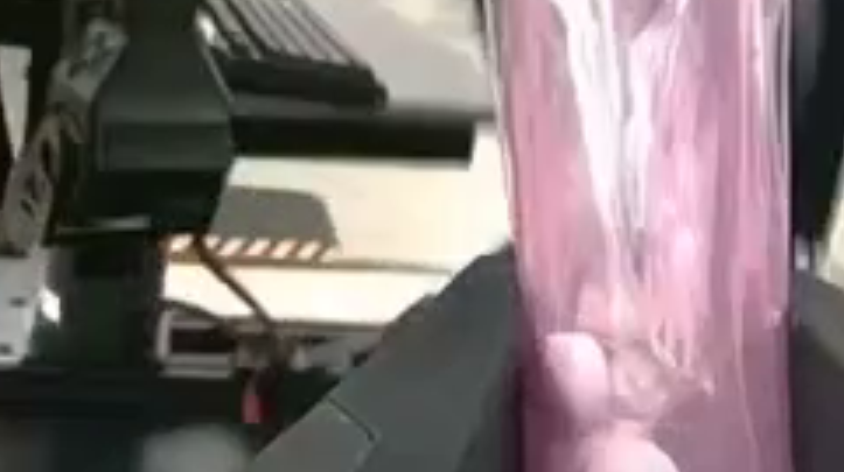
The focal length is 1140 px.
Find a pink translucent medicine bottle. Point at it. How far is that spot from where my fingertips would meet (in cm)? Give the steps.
Where the fingertips would meet: pixel (651, 310), depth ≈ 11.0 cm
Pink translucent medicine bottle: pixel (635, 187), depth ≈ 9.2 cm
Forward = object depth - fingertip depth = 9.2 - 11.0 = -1.8 cm
Right of the fingertips ≈ -0.3 cm
Down from the fingertips ≈ -1.3 cm
Distance = √(forward² + right² + down²) = √((-1.8)² + (-0.3)² + (-1.3)²) = 2.2 cm
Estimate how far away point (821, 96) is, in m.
0.58
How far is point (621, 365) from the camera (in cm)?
9.1
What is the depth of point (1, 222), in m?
0.65
